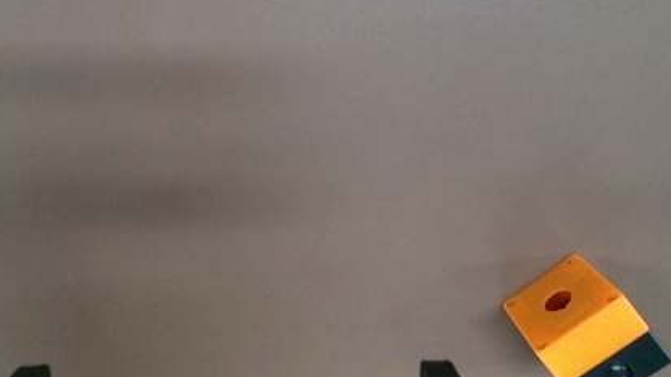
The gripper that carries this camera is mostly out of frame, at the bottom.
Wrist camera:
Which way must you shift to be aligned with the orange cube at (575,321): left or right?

Right for the orange cube at (575,321).

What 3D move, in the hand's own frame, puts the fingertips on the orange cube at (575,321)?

It's 21.9 centimetres right, 9.2 centimetres down and 25.4 centimetres forward.

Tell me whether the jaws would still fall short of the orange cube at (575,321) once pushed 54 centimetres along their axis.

no

